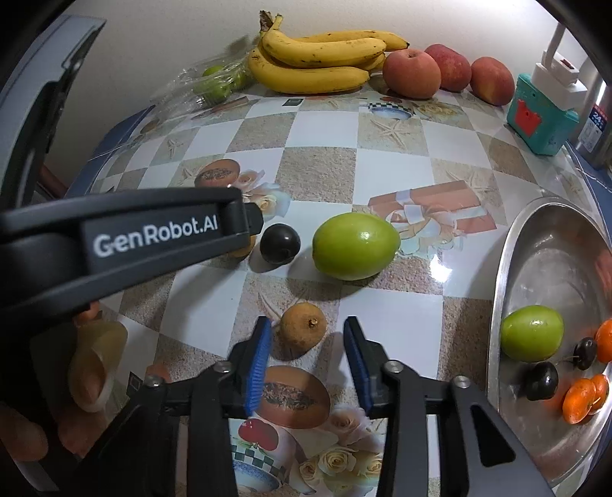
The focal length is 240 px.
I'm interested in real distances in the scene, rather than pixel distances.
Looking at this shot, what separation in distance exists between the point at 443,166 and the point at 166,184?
11.19 inches

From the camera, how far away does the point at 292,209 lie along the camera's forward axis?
0.573 feet

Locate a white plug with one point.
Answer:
(557, 87)

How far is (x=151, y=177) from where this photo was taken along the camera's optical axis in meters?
0.237

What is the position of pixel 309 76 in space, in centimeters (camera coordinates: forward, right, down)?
(21.6, 0.5, -22.4)

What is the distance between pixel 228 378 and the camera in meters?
0.074

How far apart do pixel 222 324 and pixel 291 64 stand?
0.996 feet

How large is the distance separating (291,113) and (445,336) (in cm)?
25.7

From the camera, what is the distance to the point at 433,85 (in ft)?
0.595

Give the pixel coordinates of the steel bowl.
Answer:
(509, 268)

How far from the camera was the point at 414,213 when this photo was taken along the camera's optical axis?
0.155 meters

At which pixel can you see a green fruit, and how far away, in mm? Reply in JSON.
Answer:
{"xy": [356, 246], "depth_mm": 119}

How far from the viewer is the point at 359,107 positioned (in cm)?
21.1

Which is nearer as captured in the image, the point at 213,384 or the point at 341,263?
the point at 213,384

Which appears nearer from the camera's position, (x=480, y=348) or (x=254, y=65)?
(x=480, y=348)

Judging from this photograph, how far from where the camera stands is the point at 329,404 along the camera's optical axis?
4.72 inches

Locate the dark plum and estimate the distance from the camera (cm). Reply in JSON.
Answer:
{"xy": [280, 244], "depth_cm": 14.6}

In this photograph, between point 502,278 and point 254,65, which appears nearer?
point 502,278

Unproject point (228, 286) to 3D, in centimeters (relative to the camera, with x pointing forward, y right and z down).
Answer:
(16.1, -5.5, 1.7)

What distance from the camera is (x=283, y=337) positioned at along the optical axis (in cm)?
12.3

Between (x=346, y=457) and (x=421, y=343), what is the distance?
0.085m
